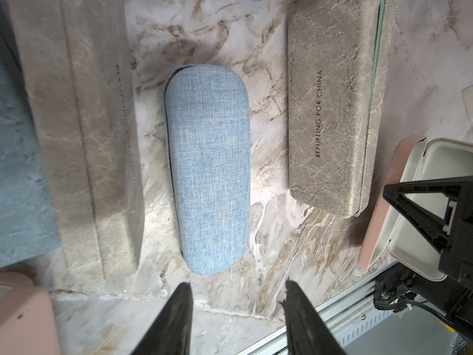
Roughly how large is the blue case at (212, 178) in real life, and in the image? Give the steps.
True span ≈ 15.4 cm
Opposite edges: (203, 64), (220, 271)
Apparent span = √((220 - 203)² + (271 - 64)²) = 208 px
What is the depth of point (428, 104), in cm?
29.9
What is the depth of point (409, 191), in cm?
21.9
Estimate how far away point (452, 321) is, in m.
0.333
